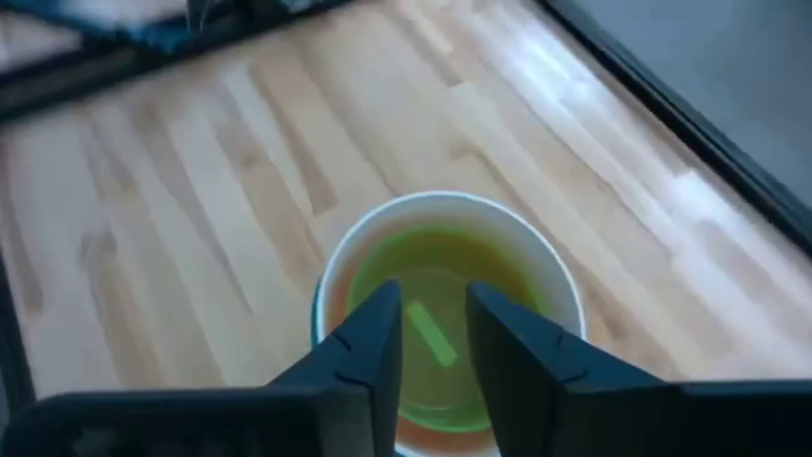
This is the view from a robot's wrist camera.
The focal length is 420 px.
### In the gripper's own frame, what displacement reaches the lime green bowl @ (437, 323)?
Right: 1.0cm, then down: 10.1cm, then forward: 14.2cm

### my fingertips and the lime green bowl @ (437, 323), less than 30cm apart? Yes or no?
Yes

